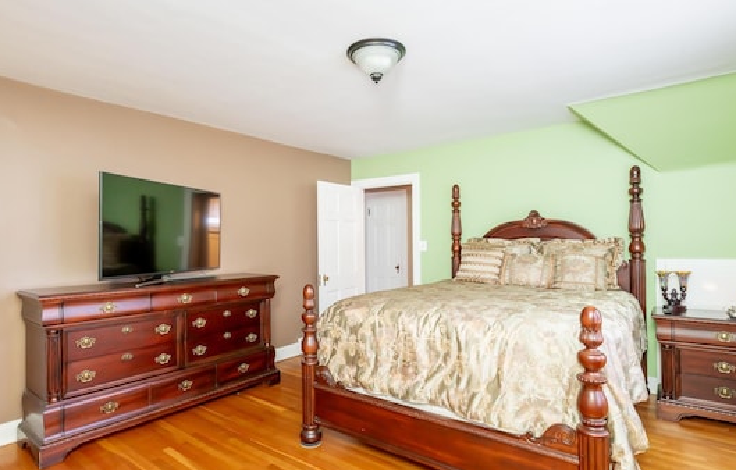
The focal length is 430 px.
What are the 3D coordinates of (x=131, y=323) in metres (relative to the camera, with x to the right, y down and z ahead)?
(-1.63, 0.61, 2.86)

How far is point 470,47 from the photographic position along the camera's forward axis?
245cm

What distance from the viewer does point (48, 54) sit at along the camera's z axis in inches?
94.2

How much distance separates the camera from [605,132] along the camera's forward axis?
3.57 m

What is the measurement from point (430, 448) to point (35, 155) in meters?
3.18

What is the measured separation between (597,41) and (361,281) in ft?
11.8

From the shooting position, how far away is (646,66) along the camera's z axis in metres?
2.74

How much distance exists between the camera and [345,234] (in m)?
5.10

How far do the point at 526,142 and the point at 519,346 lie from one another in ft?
9.13

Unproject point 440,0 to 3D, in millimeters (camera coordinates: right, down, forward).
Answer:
(327, -1068, 1965)

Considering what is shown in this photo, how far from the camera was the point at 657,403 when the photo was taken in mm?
3190

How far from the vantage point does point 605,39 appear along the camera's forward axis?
238 cm

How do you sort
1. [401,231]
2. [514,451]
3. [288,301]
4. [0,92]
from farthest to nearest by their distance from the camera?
[401,231]
[288,301]
[0,92]
[514,451]

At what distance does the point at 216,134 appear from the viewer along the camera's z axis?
4.03 metres

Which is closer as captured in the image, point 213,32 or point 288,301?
point 213,32

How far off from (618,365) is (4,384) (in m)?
3.66

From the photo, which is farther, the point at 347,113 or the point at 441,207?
the point at 441,207

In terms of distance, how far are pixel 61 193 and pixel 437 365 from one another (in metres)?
2.85

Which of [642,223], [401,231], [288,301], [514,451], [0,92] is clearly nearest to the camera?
[514,451]

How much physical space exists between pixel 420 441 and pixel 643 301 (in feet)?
7.95

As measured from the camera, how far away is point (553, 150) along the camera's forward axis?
13.5ft

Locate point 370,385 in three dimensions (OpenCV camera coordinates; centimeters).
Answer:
(1, 89, 249)

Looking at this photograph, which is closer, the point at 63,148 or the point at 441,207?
the point at 63,148
